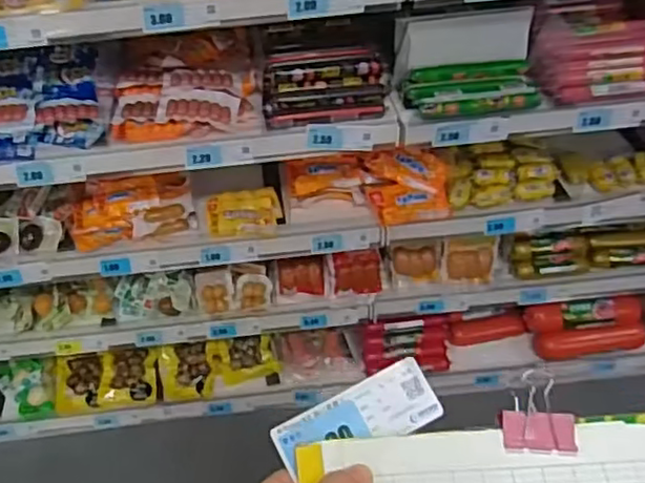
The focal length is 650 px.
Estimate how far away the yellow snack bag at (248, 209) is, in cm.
115.1
